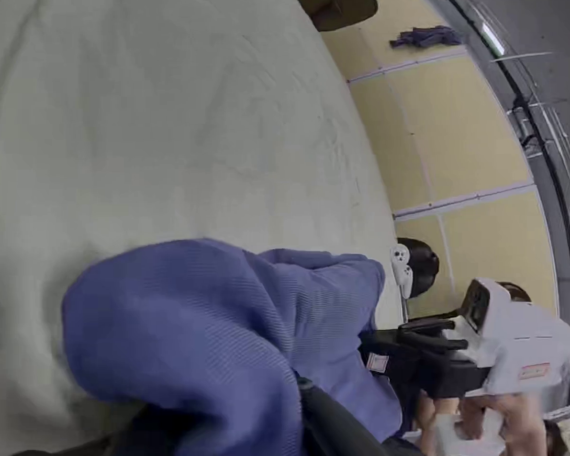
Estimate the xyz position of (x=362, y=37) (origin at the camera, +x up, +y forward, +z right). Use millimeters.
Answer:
(1450, 1716, 626)

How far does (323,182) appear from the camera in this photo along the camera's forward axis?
0.290 metres

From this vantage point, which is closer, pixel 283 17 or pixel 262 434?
pixel 262 434

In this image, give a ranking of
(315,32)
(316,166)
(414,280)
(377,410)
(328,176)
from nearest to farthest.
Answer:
1. (377,410)
2. (316,166)
3. (328,176)
4. (315,32)
5. (414,280)

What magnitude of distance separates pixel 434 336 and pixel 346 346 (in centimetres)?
11.4

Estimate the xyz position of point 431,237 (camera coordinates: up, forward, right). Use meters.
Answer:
(-0.039, 1.401, 0.824)

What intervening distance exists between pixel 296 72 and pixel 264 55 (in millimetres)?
95

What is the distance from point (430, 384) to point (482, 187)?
155.5cm

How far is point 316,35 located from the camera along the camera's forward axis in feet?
2.503

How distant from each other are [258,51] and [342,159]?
224 millimetres

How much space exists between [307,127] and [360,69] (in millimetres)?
1811

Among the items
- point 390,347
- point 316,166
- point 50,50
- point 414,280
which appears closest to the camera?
point 50,50

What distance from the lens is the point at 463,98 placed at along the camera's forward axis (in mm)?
1392

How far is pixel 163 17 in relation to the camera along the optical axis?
4.52 inches

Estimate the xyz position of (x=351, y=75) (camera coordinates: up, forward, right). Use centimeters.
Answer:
(107.8, 172.1, 48.8)

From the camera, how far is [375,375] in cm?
20.3

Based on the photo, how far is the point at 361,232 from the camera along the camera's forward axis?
1.353 ft

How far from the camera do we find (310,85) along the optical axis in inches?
14.61

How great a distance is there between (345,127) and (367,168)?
0.206m

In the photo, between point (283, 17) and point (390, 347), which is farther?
point (283, 17)

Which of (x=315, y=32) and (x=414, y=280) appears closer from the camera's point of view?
(x=315, y=32)

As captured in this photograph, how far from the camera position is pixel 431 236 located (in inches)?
55.08

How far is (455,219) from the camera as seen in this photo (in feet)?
4.441
